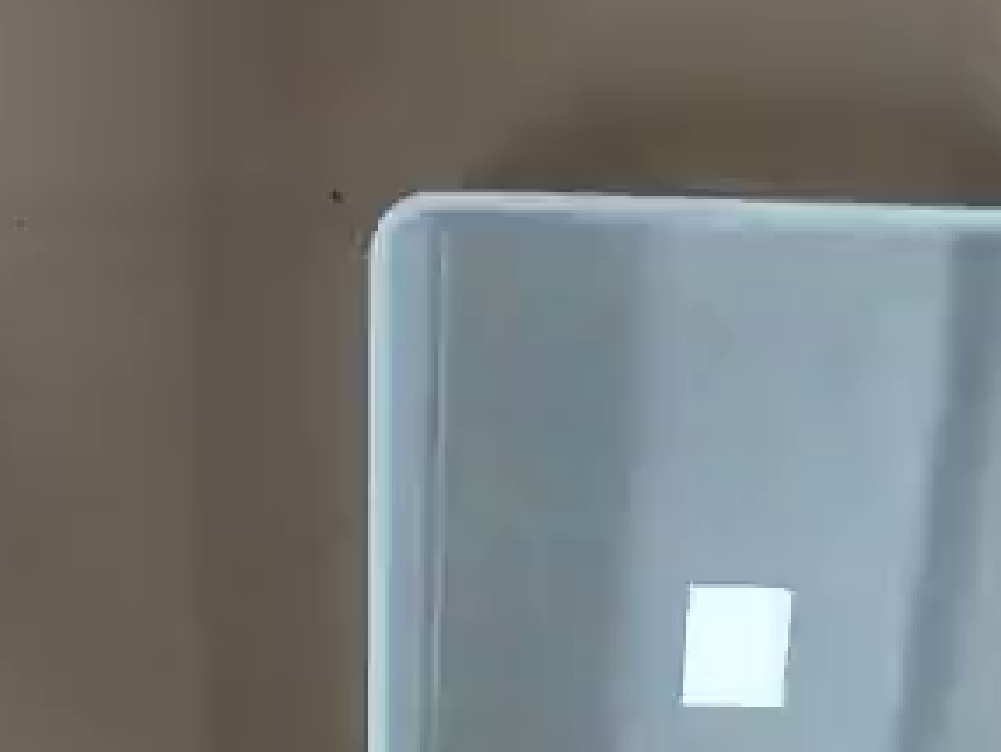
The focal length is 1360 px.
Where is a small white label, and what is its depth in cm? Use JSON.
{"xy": [736, 624], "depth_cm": 46.6}
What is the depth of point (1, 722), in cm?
47.6
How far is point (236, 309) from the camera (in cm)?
43.9
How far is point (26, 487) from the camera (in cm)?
45.5
